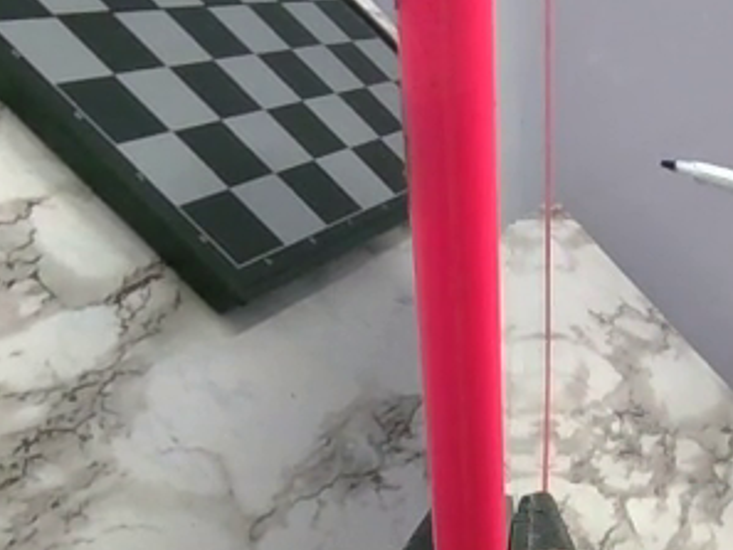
the spot at pixel (85, 262) z-depth (inches): 15.6
the spot at pixel (35, 131) depth (inches): 17.2
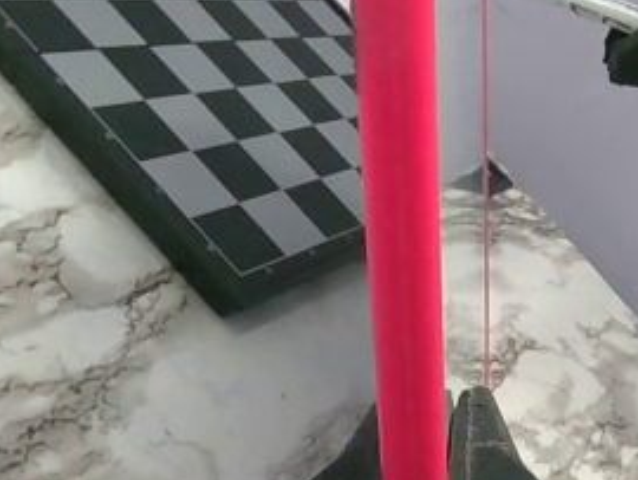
the spot at pixel (511, 414) z-depth (inches): 19.6
the spot at pixel (291, 431) depth (inches): 15.7
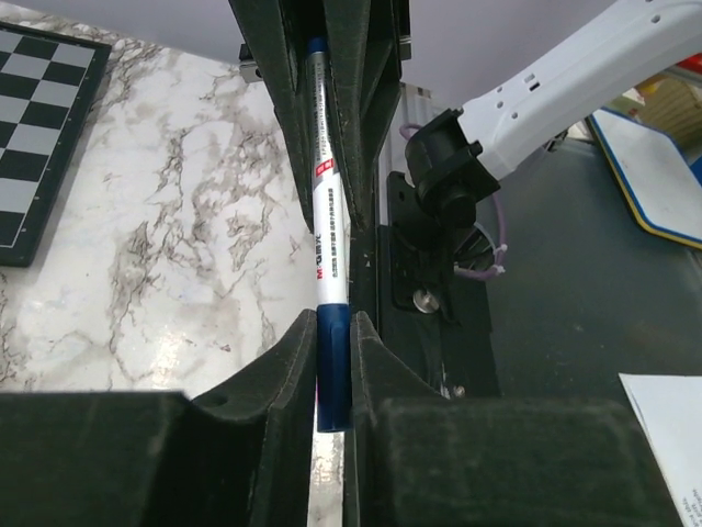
the spot at pixel (61, 343) z-depth (inches): 13.1
the spot at pixel (543, 290) depth (inches): 20.4
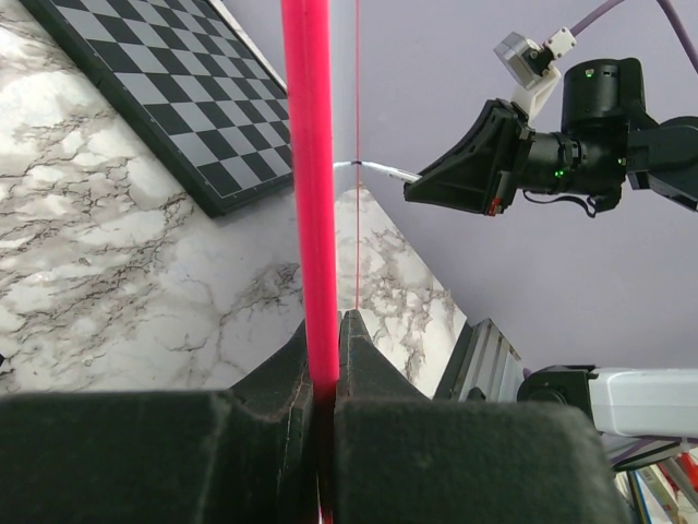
the spot at pixel (423, 189) z-depth (inches): 17.3
the spot at pixel (199, 240) depth (inches): 14.0
